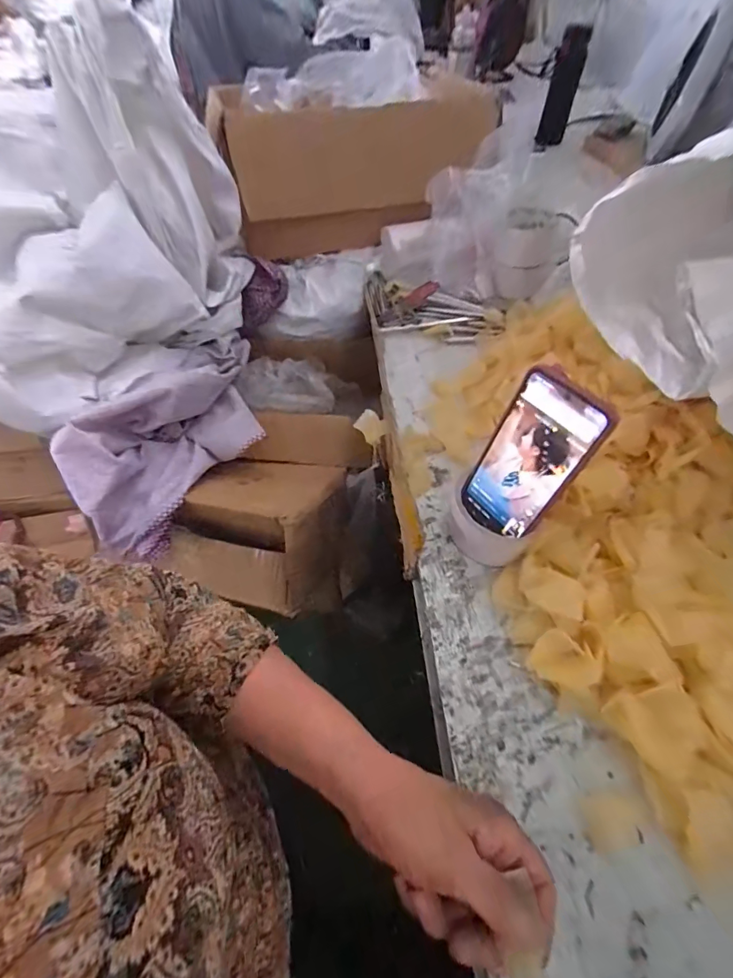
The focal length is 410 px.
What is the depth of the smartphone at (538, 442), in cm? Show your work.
Edge pixels: (580, 387), (481, 526)
Physical size parallel to the image plane ≈ 14.6 cm
Size in pixels = sqrt((580 - 481)^2 + (526 - 387)^2) = 171 px
Distance = focal length * physical size / size in pixels = 410 * 14.6 / 171 = 35.0 cm
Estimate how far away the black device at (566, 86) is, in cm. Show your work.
Edge pixels: (578, 23), (548, 147)
Physical size parallel to the image plane ≈ 32.2 cm
Size in pixels = sqrt((578 - 548)^2 + (147 - 23)^2) = 128 px
Distance = focal length * physical size / size in pixels = 410 * 32.2 / 128 = 103.1 cm
